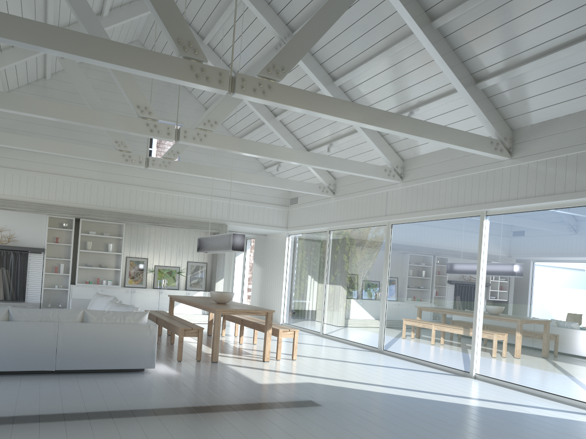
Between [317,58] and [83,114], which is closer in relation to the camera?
[83,114]

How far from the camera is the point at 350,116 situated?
5.87 meters

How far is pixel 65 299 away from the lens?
11023mm

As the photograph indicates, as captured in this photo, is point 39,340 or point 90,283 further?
point 90,283

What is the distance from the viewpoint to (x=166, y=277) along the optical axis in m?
11.7

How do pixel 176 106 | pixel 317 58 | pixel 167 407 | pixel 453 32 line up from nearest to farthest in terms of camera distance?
pixel 167 407, pixel 453 32, pixel 317 58, pixel 176 106

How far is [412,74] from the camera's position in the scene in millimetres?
7407

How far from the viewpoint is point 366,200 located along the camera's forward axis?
32.9 ft

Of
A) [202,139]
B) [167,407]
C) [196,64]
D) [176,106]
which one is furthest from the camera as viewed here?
[176,106]

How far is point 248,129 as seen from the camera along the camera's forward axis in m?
11.9

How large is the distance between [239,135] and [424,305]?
6.50 m

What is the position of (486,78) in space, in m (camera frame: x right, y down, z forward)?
(2.47, -1.79, 6.67)

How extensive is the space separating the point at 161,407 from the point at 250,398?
3.09ft

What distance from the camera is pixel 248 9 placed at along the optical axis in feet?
28.1

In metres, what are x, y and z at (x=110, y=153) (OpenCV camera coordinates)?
(-3.23, -1.16, 9.13)

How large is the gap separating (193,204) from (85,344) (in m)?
6.72

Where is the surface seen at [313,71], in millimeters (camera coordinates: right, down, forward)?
(321, -2347, 8391)

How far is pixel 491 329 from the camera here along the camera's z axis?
6947 millimetres

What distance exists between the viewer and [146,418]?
4.09 m

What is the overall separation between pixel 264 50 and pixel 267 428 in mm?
6933

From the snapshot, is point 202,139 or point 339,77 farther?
point 339,77

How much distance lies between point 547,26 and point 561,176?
5.69ft

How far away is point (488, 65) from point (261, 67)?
3.28 meters
